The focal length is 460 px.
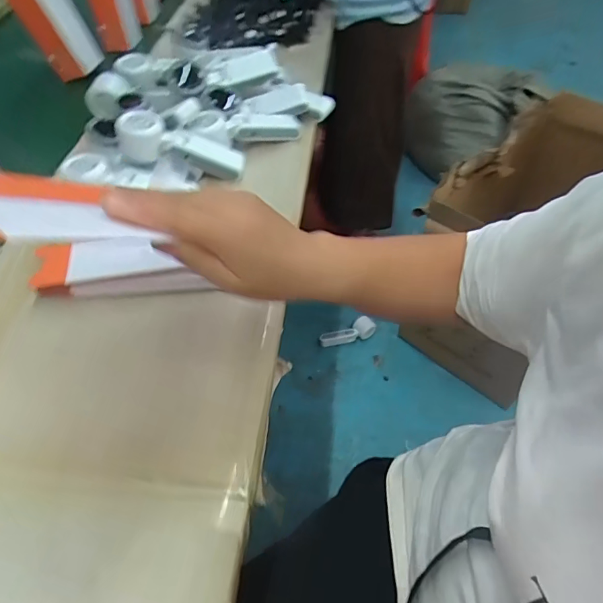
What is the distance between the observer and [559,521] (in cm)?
23.3

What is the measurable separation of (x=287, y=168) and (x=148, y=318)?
0.309 meters

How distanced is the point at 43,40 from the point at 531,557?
39.84 inches

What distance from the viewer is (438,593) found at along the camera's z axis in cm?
35.9

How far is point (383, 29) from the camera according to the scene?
44.09 inches

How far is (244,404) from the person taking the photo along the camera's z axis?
1.622ft

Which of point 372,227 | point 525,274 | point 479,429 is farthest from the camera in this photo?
point 372,227

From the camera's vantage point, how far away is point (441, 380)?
4.131 ft

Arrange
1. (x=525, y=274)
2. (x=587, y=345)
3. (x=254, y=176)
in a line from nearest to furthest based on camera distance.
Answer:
(x=587, y=345), (x=525, y=274), (x=254, y=176)

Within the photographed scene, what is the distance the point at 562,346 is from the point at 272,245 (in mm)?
184

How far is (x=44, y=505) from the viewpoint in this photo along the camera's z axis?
37.2 centimetres

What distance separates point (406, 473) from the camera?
1.589ft

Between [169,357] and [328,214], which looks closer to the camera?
[169,357]

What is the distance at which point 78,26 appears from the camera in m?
0.792

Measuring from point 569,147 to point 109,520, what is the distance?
1.348 m

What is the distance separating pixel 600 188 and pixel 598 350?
8.6 cm

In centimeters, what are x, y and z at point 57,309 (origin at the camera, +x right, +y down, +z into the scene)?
(-25.7, 0.8, 48.5)

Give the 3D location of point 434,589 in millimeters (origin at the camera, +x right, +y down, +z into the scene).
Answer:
(105, 227, 363)

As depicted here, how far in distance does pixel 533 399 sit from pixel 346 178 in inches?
40.21

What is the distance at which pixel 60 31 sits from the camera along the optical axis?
2.549ft

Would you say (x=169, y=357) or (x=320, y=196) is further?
(x=320, y=196)

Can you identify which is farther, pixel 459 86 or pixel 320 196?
pixel 459 86

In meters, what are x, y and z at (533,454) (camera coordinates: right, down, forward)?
(0.131, 0.087, 0.261)
